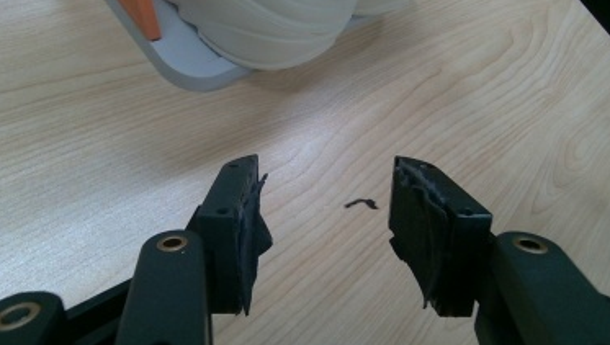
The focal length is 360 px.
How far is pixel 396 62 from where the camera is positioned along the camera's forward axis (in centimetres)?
27.0

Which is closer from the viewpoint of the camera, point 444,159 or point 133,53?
point 133,53

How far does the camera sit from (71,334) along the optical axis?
0.195ft

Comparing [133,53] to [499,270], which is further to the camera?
[133,53]

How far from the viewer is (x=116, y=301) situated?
2.65 inches

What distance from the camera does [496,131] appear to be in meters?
0.288

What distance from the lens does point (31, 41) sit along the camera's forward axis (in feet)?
0.541

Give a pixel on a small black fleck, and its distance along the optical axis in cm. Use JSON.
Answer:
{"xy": [367, 203], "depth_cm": 20.8}

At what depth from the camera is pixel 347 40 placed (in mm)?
258

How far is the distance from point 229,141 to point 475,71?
0.763ft

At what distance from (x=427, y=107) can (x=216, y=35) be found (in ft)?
0.525

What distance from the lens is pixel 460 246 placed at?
0.076 metres

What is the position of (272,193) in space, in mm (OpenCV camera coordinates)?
(-17, 11, 185)

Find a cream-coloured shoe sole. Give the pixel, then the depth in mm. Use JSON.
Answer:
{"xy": [272, 23], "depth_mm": 166}

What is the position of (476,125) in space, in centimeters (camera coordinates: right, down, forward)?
(13.3, -3.7, 28.1)

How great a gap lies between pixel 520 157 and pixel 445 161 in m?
0.083

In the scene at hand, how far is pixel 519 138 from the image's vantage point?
297 millimetres

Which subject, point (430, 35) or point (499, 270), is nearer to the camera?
point (499, 270)

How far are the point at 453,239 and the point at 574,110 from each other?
0.370 metres

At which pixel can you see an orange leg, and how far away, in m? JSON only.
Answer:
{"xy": [136, 5], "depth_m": 0.167}
